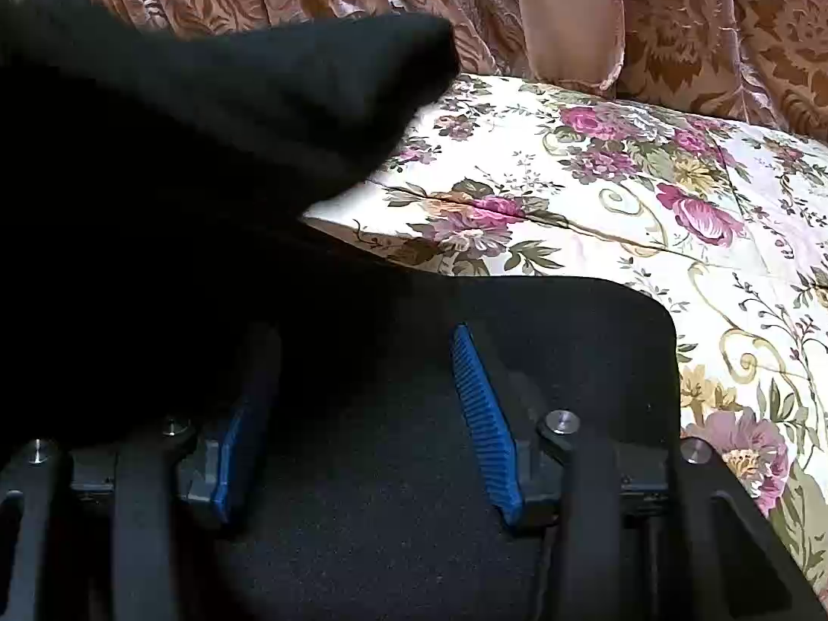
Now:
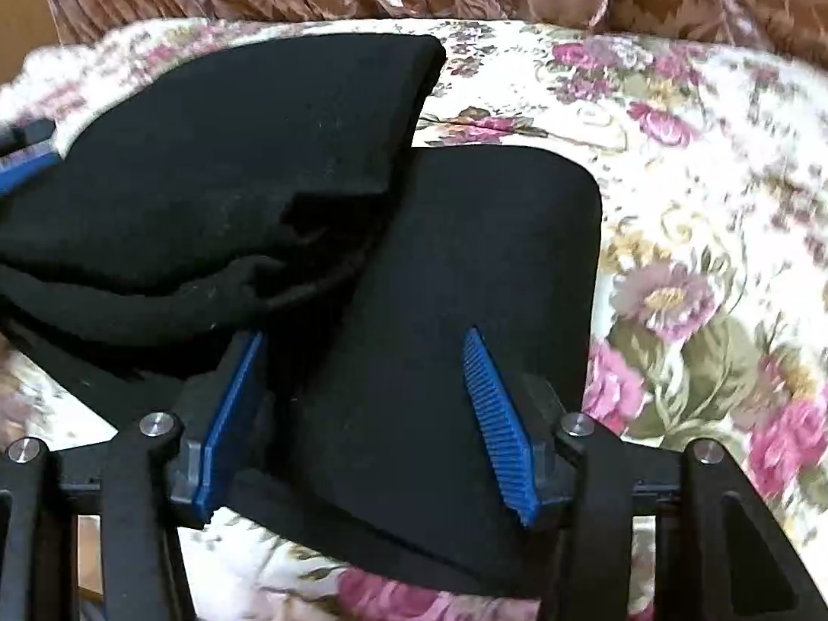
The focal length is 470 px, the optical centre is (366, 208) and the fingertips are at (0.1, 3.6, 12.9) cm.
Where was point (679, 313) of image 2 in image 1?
[751, 483]
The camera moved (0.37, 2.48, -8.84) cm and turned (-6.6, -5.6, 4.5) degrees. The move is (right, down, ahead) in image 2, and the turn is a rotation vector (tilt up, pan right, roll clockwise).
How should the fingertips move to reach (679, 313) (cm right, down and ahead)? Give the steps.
Same point in image 1: (751, 483)
Lens distortion: too large to triangulate
Depth ≈ 18.5 cm
Right of the camera ≈ 15.0 cm
Down from the camera ≈ 5.0 cm
From the fingertips = (right, down, depth) - fingertips = (15.0, 5.0, 18.5) - (0.1, 3.6, 12.9) = (14.9, 1.4, 5.6) cm
Would the fingertips close on that exact spot? no
